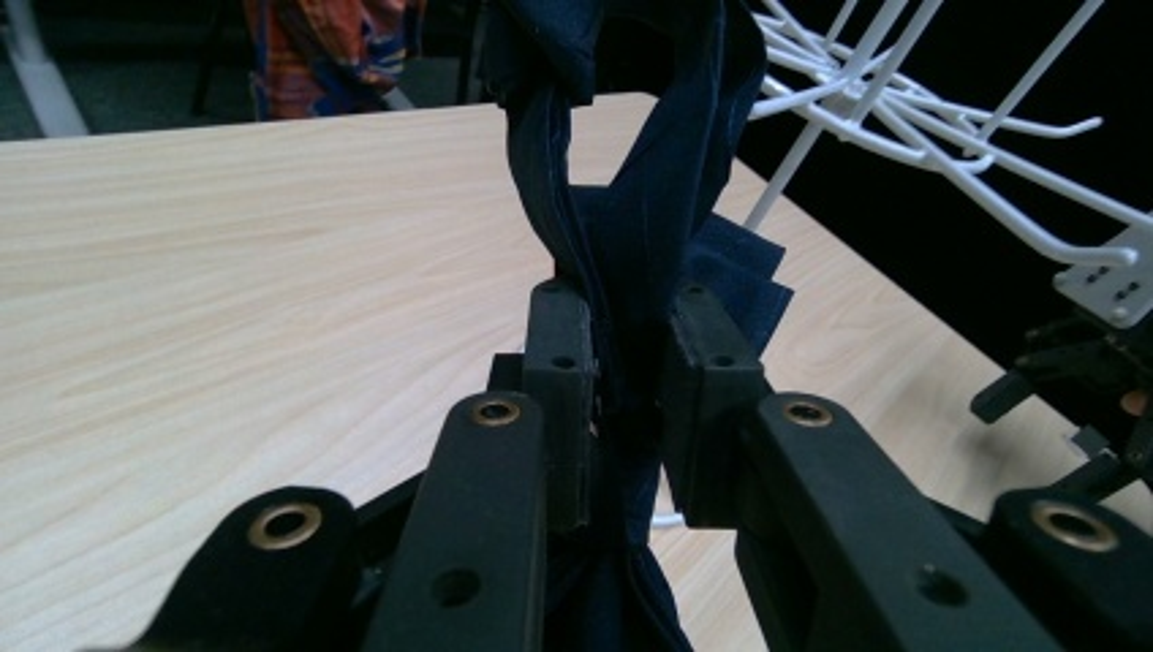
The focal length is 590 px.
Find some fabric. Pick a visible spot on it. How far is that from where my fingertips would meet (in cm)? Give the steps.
Where the fingertips would meet: pixel (629, 336), depth ~ 11.2 cm
Fabric: pixel (333, 47), depth ~ 89.0 cm
Ahead = object depth - fingertip depth = 89.0 - 11.2 = 77.8 cm
Right of the fingertips ~ -38.0 cm
Down from the fingertips ~ -42.6 cm
Distance = sqrt(ahead**2 + right**2 + down**2) = sqrt(77.8**2 + (-38.0)**2 + (-42.6)**2) = 96.5 cm
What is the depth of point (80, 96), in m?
1.280
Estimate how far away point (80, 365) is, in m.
0.247
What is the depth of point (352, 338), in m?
0.306
